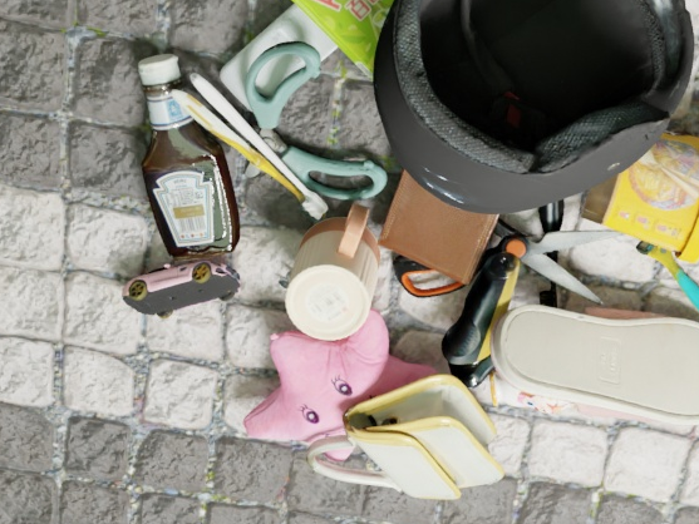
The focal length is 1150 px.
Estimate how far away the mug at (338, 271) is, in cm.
108.8
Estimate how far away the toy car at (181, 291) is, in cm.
113.2
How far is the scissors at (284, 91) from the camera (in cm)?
106.2
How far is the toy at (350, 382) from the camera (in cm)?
115.4
